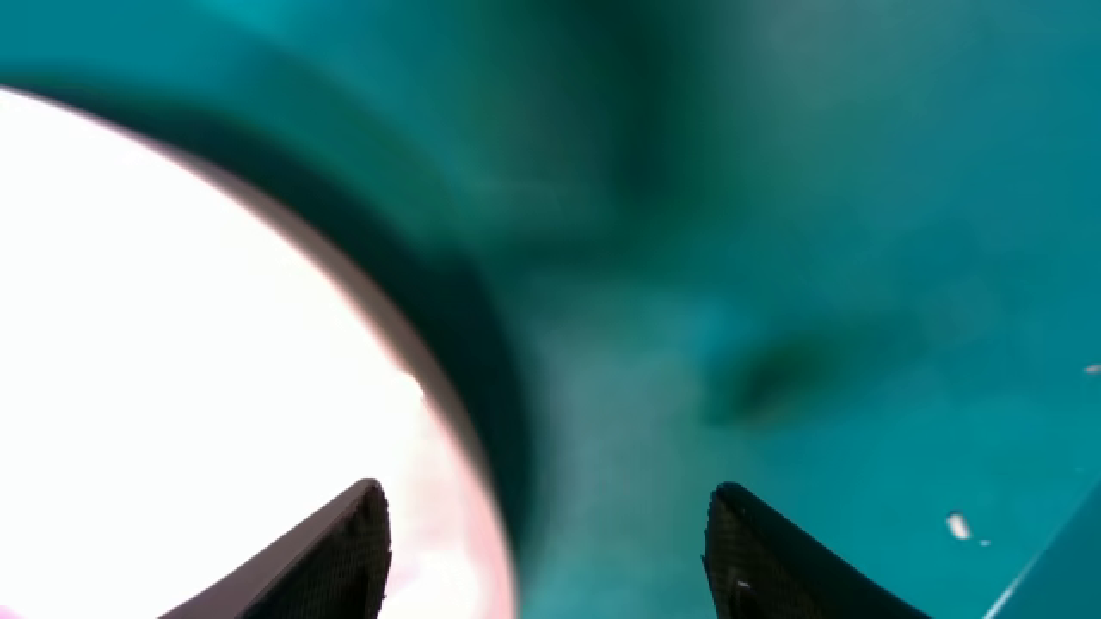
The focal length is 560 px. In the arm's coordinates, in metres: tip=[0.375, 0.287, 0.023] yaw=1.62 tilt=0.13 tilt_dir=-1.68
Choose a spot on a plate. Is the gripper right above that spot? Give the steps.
Plate: at (205, 344)
Where the gripper would land: (560, 428)
Offset right in the picture: about -0.072 m
Offset up in the picture: about 0.017 m
Picture right, in the arm's axes = (cos(yaw), sin(yaw)) = (cos(1.62), sin(1.62)) = (-0.049, 0.999)
Picture up, in the arm's axes = (-sin(yaw), cos(yaw)) = (-0.999, -0.049)
Move = offset right * picture right + offset up * picture up = -0.072 * (-0.049, 0.999) + 0.017 * (-0.999, -0.049) = (-0.013, -0.073) m
Goal = tip + move = (0.375, 0.287) + (-0.013, -0.073) = (0.362, 0.214) m
Distance to move = sqrt((-0.013)^2 + (-0.073)^2) = 0.074 m
Lined up (within 0.02 m)? 0.074 >= 0.02, so no
